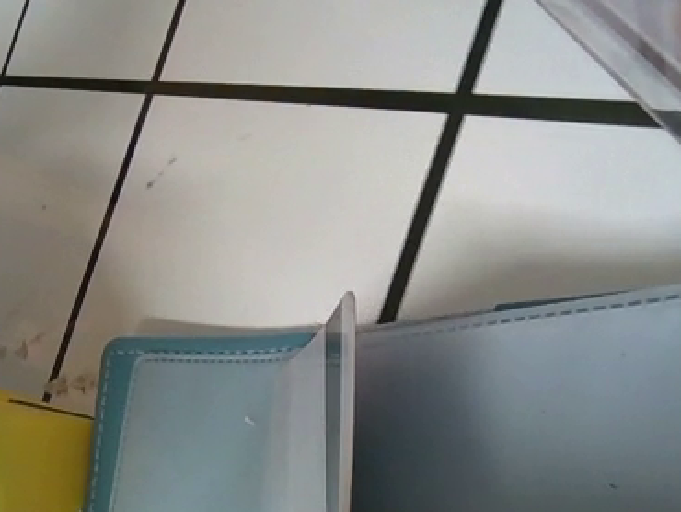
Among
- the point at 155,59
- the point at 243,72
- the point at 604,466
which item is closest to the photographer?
the point at 604,466

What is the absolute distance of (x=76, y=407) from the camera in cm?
18.2

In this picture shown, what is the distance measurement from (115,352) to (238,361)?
3.7 centimetres

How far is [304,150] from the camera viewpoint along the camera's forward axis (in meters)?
0.16

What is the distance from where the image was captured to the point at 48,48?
248 mm

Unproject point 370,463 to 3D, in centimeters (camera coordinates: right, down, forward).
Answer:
(0.5, 3.3, 11.3)

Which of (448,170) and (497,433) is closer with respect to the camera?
(497,433)

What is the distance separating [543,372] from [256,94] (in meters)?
0.10

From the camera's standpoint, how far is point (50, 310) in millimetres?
203

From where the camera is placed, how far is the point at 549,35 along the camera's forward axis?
12.6 centimetres

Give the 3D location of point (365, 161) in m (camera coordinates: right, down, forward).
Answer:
(0.005, -0.018, 0.144)

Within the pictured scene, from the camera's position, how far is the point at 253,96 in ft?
0.56

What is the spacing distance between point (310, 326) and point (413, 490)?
0.04m

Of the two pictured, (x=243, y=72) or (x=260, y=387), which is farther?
(x=243, y=72)

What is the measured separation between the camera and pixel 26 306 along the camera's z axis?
0.694ft

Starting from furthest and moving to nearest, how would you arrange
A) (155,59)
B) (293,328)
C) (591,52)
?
1. (155,59)
2. (293,328)
3. (591,52)

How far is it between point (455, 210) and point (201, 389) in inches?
2.43

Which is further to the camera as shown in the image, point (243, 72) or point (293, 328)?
point (243, 72)

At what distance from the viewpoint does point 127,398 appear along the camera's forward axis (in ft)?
0.51

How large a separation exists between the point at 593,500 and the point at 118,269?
0.448 ft

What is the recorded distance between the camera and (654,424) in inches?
3.29

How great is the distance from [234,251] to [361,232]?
3.5 cm

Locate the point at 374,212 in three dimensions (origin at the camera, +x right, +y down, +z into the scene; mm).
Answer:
(6, -8, 139)
